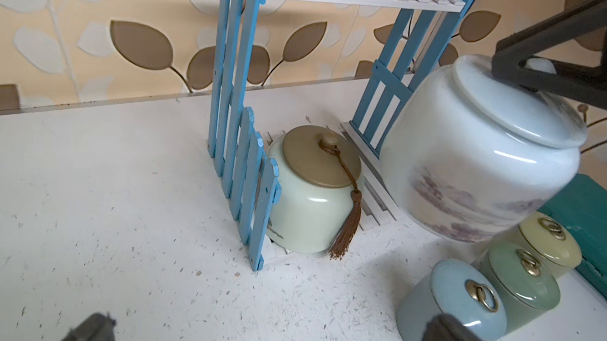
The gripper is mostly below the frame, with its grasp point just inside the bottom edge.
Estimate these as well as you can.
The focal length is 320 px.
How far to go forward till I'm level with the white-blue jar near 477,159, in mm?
138 mm

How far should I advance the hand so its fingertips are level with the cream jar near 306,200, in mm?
228 mm

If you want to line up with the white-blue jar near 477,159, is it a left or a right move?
right

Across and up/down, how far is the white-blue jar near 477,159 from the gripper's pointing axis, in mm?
145 mm right; 23 mm down

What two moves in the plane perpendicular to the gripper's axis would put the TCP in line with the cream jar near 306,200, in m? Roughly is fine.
0.04 m right; 0.12 m down

